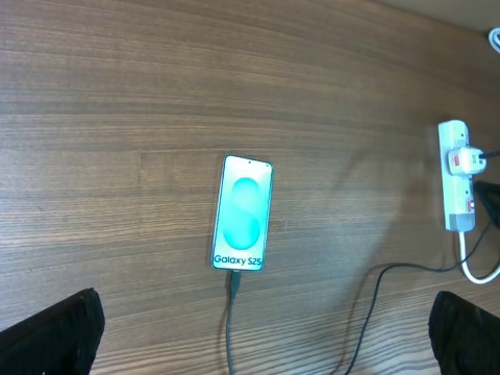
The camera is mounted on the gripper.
Query: Am I, at my fingertips, closer than 690 millimetres to the phone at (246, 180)? (Y/N)
Result: Y.
